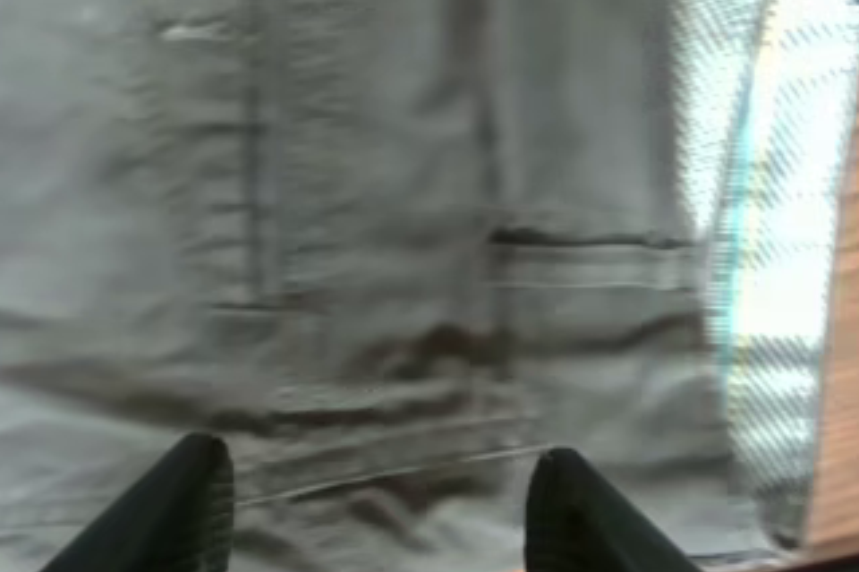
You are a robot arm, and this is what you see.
### The grey cloth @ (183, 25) closer than 6.9 cm to the fingertips? True or false?
False.

